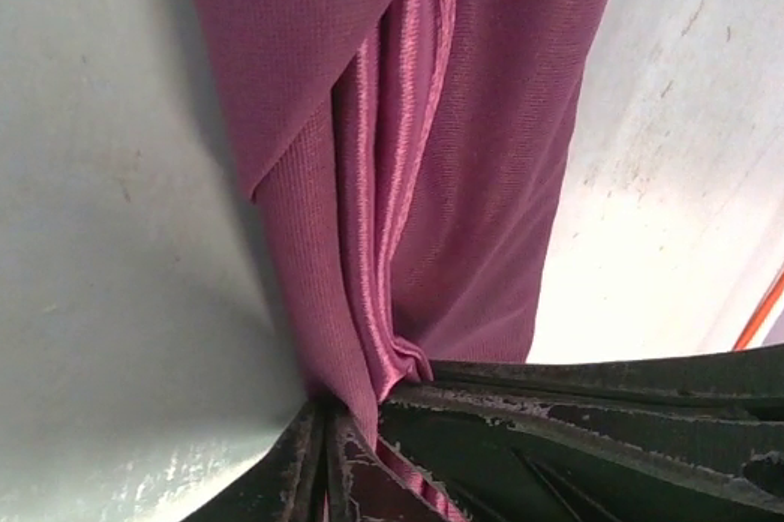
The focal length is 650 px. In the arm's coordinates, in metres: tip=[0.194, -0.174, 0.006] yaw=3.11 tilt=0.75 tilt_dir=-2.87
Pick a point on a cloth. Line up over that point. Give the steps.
Cloth: at (397, 84)
Spot straight below the gripper: (310, 414)
Gap right in the image ≈ 0.015 m
Gap up in the image ≈ 0.074 m
Image right, in the arm's axes = (cos(yaw), sin(yaw)) = (cos(3.11), sin(3.11)) = (-1.000, 0.032)
Image up, in the arm's axes = (-sin(yaw), cos(yaw)) = (-0.032, -1.000)
Move = gap right × image right + gap up × image up = 0.015 × (-1.000, 0.032) + 0.074 × (-0.032, -1.000) = (-0.017, -0.074) m
Target = tip + move = (0.194, -0.174) + (-0.017, -0.074) = (0.177, -0.248) m
Length of the move = √((-0.017)² + (-0.074)²) = 0.076 m
Already lined up (within 0.02 m)? 0.076 ≥ 0.02, so no
